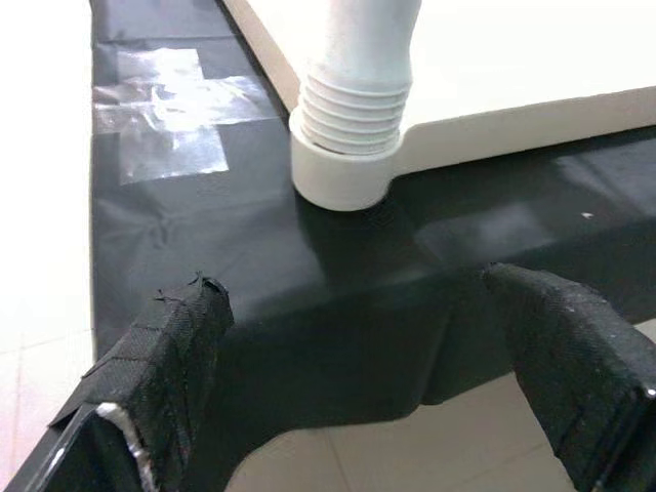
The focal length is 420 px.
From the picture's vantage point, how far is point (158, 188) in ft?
0.696

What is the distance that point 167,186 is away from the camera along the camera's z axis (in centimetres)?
21.4

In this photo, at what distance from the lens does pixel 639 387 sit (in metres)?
0.062

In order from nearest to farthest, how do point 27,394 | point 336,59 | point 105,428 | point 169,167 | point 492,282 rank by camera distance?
1. point 105,428
2. point 492,282
3. point 336,59
4. point 169,167
5. point 27,394

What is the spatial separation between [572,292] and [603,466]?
2.9cm

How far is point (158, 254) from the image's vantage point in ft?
0.600

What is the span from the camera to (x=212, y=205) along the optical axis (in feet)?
0.681

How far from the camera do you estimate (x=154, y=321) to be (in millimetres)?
76

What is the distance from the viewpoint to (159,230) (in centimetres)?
19.3

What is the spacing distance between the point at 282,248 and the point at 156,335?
0.401ft

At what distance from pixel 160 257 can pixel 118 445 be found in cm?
13.2

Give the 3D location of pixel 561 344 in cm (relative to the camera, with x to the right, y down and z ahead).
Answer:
(4.1, 1.8, 7.5)

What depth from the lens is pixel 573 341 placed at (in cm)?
7.2

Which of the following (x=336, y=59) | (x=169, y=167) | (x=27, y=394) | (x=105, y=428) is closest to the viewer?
(x=105, y=428)

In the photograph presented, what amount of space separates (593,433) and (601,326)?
17 mm

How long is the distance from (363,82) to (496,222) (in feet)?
0.346

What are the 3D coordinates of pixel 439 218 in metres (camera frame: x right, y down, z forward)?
(0.054, -0.014, 0.212)

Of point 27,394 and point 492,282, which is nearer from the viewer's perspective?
point 492,282

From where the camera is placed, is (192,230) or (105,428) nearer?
(105,428)

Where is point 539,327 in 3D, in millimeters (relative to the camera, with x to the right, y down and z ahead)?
(41, 16, 81)

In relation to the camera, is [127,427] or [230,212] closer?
[127,427]

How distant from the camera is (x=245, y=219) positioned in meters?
0.203
